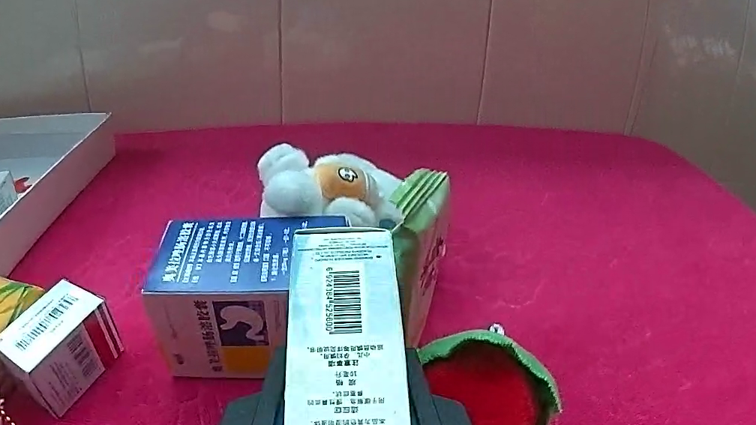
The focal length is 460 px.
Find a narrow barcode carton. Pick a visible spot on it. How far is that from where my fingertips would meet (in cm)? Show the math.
Where the fingertips would meet: pixel (343, 368), depth ≈ 12.9 cm
Narrow barcode carton: pixel (346, 368), depth ≈ 9.2 cm
Ahead = object depth - fingertip depth = 9.2 - 12.9 = -3.7 cm
Right of the fingertips ≈ 0.0 cm
Down from the fingertips ≈ -1.1 cm
Total distance = √(ahead² + right² + down²) = √((-3.7)² + 0.0² + (-1.1)²) = 3.9 cm
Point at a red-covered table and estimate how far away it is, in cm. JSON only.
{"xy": [684, 323], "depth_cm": 20.8}
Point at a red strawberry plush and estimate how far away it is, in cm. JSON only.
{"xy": [489, 390], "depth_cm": 13.4}
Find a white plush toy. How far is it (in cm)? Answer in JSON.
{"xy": [324, 188], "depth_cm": 20.8}
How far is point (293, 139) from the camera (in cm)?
39.6
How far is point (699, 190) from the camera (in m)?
0.347
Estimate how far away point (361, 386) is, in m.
0.089
